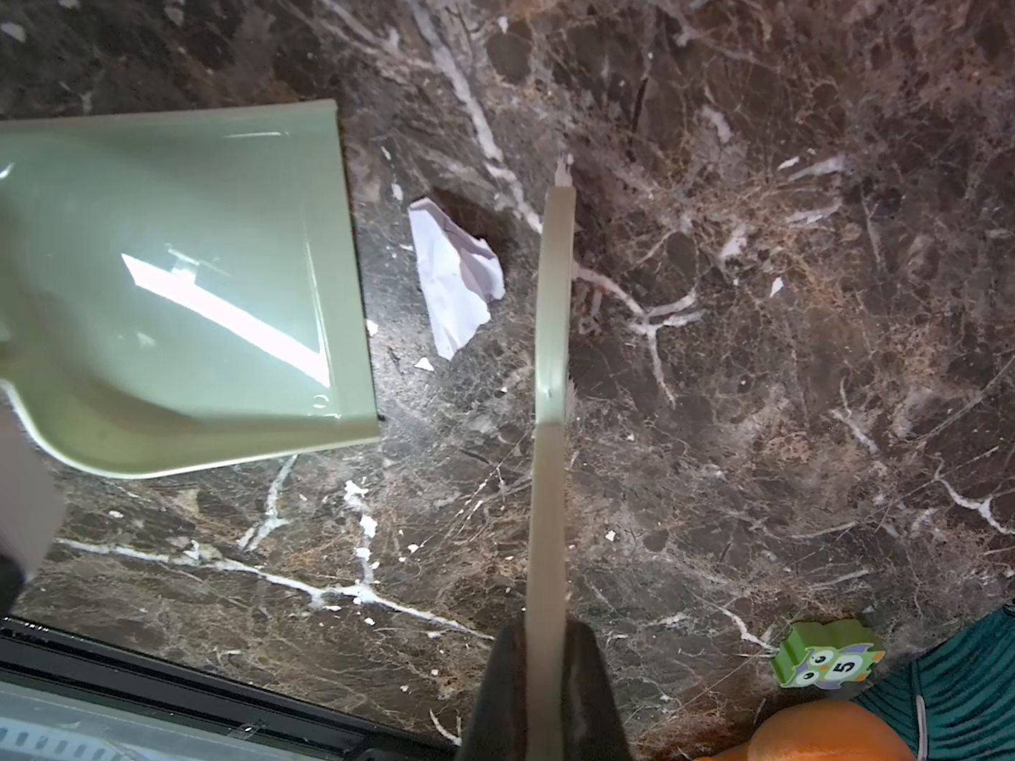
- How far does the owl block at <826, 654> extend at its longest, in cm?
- Approximately 7.7 cm
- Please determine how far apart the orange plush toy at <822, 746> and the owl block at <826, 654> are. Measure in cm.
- Approximately 6.5 cm
